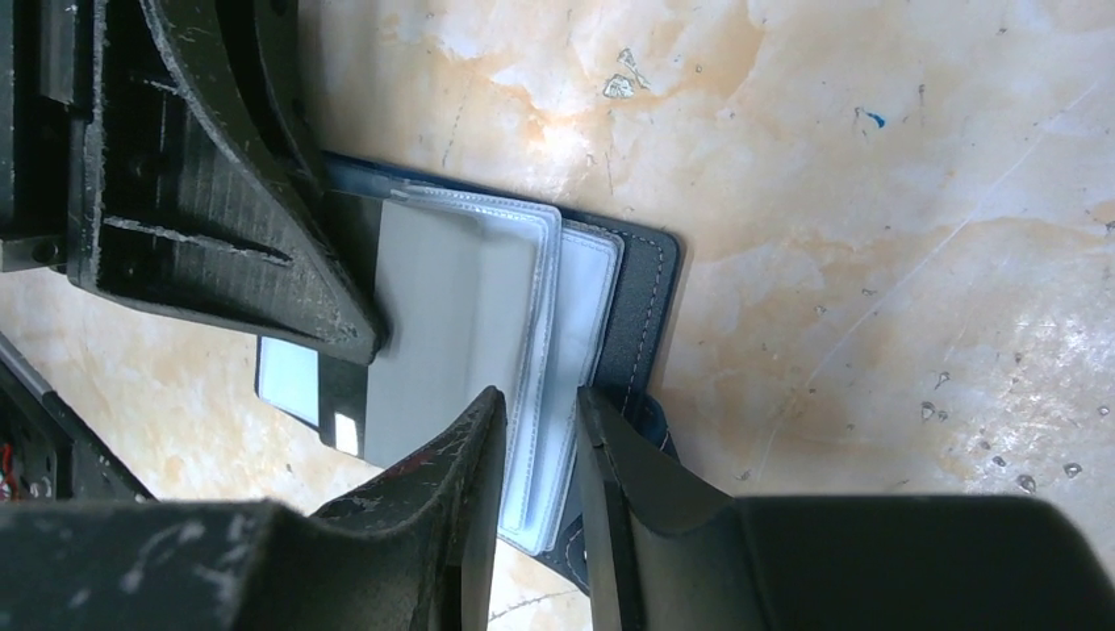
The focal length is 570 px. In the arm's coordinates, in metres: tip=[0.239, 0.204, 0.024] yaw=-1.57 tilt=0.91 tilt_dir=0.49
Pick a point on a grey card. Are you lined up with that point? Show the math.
Grey card: at (434, 341)
Going straight down, the gripper lands at: (558, 391)
Gap right in the image ≈ -0.040 m
Gap up in the image ≈ 0.012 m
Image right, in the arm's axes = (cos(yaw), sin(yaw)) = (cos(-1.57), sin(-1.57)) = (0.001, -1.000)
Image up, in the arm's axes = (-sin(yaw), cos(yaw)) = (1.000, 0.001)
Move = gap right * image right + gap up * image up = -0.040 * (0.001, -1.000) + 0.012 * (1.000, 0.001) = (0.012, 0.040) m
Target = tip + move = (0.239, 0.204) + (0.012, 0.040) = (0.251, 0.244) m
Distance to move = sqrt(0.012^2 + 0.040^2) = 0.042 m
Lined up (within 0.02 m)? 0.042 >= 0.02, so no
